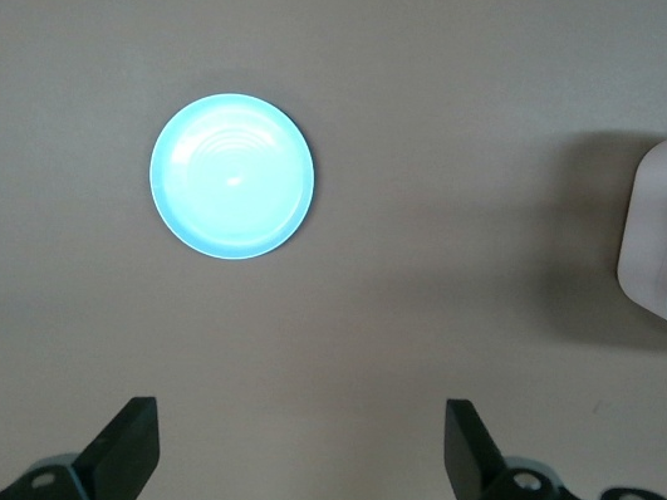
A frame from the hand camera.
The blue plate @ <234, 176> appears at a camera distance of 55.8cm.
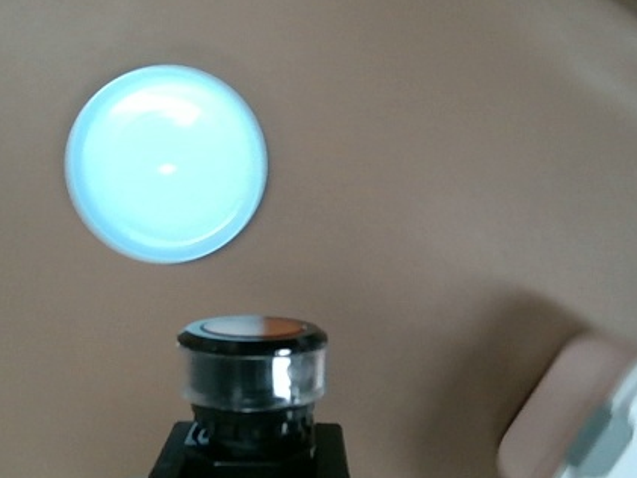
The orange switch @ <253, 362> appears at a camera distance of 12.4cm.
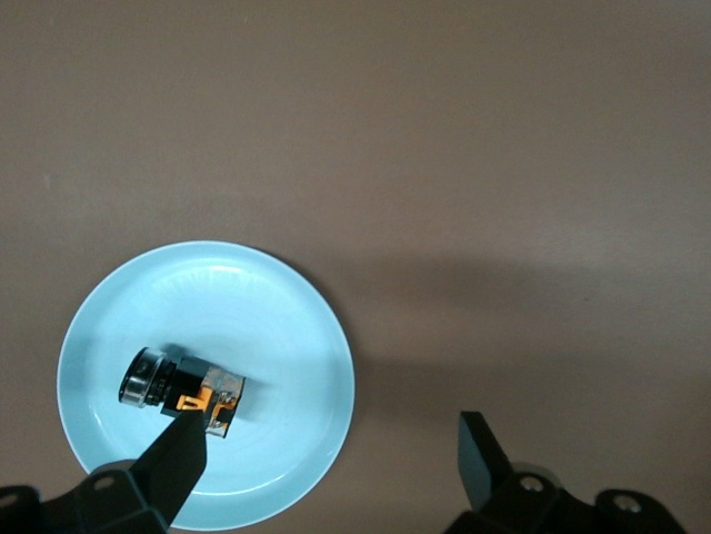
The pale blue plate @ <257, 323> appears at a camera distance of 28.1cm.
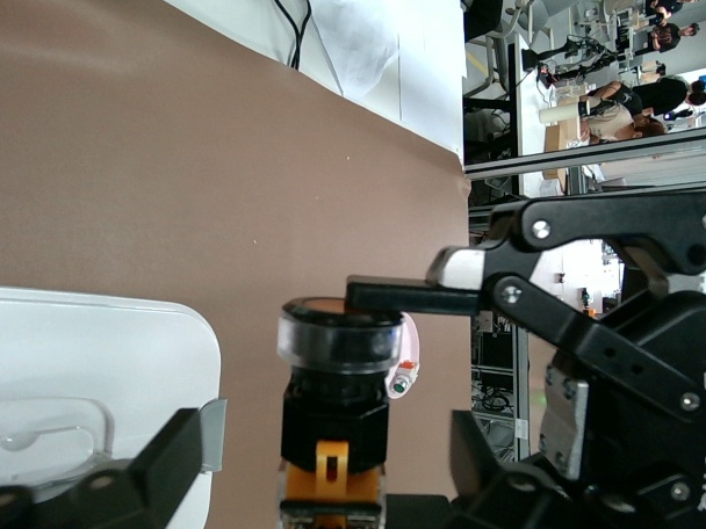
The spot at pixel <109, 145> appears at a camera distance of 48.8cm.
